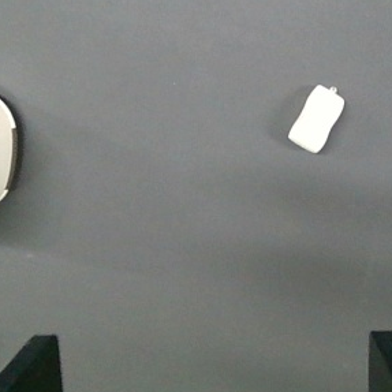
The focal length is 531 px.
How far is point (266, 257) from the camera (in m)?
0.590
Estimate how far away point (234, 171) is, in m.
0.568
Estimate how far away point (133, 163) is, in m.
0.574
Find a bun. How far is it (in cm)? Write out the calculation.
Pixel: (314, 122)
Endpoints: (301, 148), (334, 86)
Size in the image = √((334 − 301)² + (148 − 86)²) = 70 px
Physical size ≈ 7.0 cm
Distance = focal length × physical size / size in the image = 531 × 7.0 / 70 = 53.1 cm
